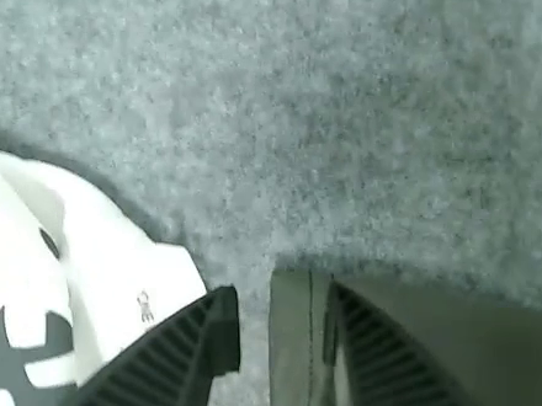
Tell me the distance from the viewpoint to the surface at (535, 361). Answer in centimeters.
Maybe 15.8 cm.

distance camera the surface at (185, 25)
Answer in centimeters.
17.6 cm, roughly.

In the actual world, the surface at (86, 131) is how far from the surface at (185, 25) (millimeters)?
~46 mm

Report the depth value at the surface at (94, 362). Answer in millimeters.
Around 168 mm.

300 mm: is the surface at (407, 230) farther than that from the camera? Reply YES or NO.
NO.

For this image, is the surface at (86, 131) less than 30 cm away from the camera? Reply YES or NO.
YES.

